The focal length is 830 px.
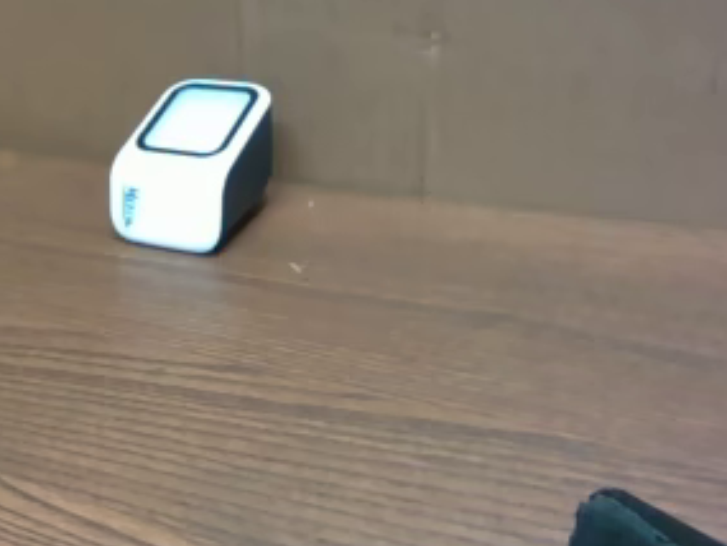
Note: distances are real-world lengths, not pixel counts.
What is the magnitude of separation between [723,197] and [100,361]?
0.42 metres

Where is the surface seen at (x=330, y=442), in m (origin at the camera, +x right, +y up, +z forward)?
(-0.017, -0.079, 0.400)

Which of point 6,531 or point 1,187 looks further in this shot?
point 1,187

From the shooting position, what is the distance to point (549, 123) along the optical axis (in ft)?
2.01

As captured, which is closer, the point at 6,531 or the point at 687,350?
the point at 6,531

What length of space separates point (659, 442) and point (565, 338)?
88 mm

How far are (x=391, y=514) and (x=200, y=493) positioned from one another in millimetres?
82

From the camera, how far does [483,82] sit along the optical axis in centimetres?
61.1

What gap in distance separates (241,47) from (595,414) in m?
0.39

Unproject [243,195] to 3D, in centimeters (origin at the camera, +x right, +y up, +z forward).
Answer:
(-8.6, 5.5, 58.5)

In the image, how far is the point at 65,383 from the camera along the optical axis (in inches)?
16.82

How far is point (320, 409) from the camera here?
0.42m

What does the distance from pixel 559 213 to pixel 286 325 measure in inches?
9.59

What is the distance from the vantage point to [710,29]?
56.1 centimetres

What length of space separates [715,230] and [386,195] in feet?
0.72

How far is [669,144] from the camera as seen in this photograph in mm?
599

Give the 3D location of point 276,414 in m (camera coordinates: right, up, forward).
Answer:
(-0.044, -0.070, 0.415)

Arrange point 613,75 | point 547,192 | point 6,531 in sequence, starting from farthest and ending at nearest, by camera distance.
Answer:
1. point 547,192
2. point 613,75
3. point 6,531

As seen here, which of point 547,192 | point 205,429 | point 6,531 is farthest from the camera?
point 547,192

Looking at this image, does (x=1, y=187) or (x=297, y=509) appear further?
(x=1, y=187)

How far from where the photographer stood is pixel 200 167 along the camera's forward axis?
54.9cm

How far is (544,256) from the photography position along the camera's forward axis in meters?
0.57

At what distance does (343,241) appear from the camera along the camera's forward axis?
589 millimetres
